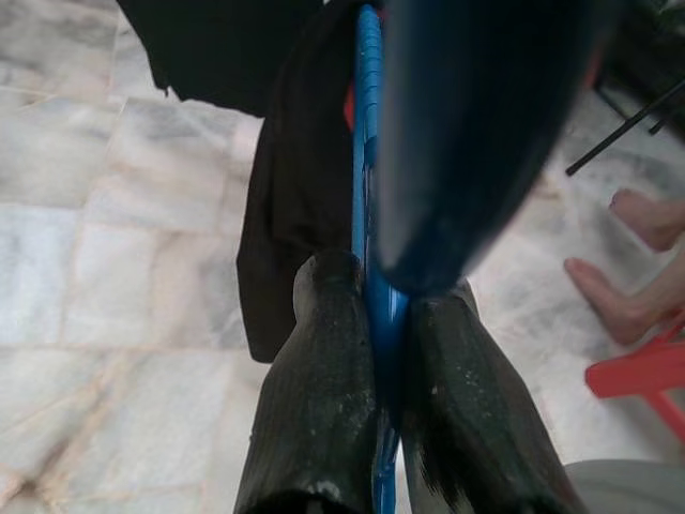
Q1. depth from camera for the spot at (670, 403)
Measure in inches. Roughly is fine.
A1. Approximately 32 inches.

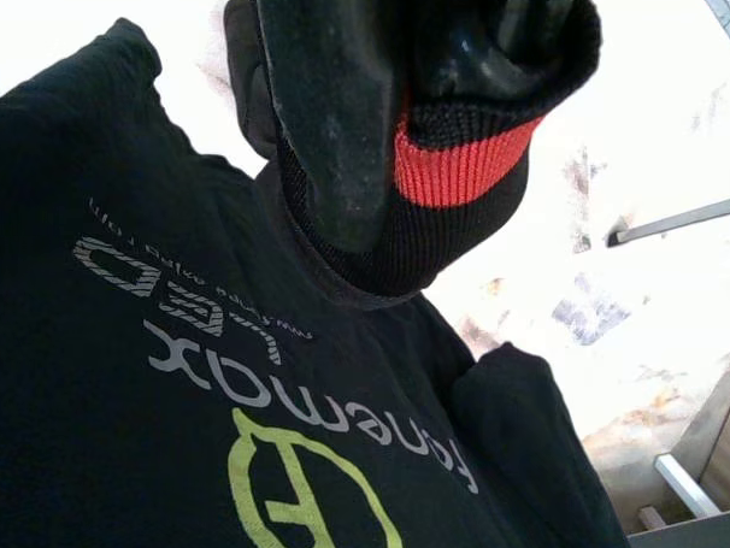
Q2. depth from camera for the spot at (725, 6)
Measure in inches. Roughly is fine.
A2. Approximately 23 inches.

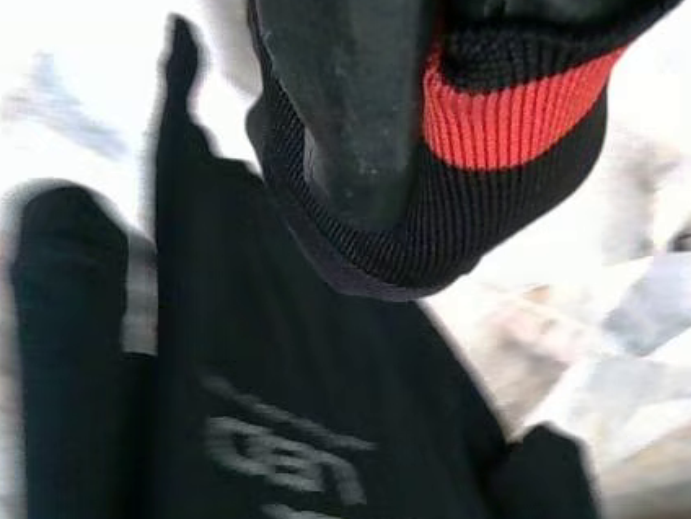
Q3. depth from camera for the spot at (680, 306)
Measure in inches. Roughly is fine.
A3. Approximately 42 inches.

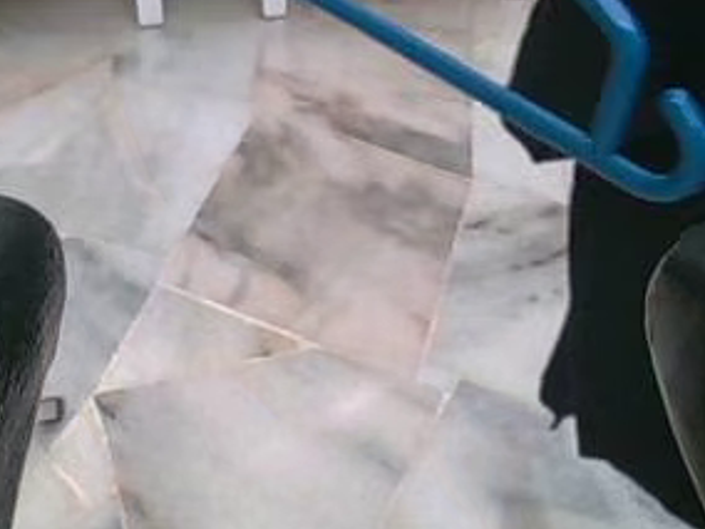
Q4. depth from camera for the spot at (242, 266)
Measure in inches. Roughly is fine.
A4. Approximately 45 inches.

